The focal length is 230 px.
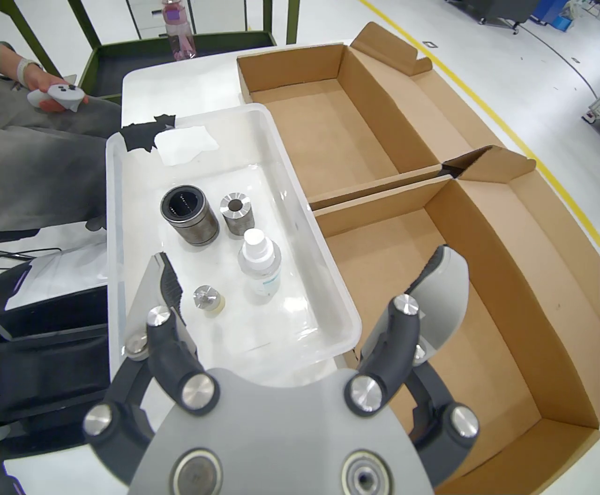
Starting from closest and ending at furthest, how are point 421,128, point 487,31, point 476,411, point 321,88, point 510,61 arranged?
point 476,411 < point 421,128 < point 321,88 < point 510,61 < point 487,31

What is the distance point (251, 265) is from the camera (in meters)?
0.195

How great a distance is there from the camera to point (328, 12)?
1.943 meters

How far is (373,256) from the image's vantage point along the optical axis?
0.305 meters

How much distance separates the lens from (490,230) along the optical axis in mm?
256

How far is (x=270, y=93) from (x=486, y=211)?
419 mm

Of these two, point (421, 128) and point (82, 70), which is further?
point (82, 70)

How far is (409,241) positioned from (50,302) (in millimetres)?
746

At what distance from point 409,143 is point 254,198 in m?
0.251

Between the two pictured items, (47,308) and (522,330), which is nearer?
(522,330)

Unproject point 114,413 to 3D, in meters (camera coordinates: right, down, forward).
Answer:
(-0.054, 0.053, 0.063)

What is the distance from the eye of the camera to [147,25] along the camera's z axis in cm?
134.4

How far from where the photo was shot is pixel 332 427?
0.168 ft

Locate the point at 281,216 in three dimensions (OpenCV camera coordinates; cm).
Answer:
(-1.6, -3.2, 32.5)

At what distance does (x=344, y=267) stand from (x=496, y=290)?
0.193m

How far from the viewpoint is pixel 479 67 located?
1761 millimetres

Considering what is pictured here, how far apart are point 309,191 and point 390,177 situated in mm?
118

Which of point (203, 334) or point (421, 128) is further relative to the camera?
point (421, 128)

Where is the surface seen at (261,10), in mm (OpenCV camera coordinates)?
(-278, -2094, 1915)

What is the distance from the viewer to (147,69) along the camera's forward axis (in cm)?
46.1

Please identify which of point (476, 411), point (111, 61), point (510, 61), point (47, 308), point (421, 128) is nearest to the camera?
point (476, 411)

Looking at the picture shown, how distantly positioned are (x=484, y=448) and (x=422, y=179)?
0.325 meters

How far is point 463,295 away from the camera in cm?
8.1
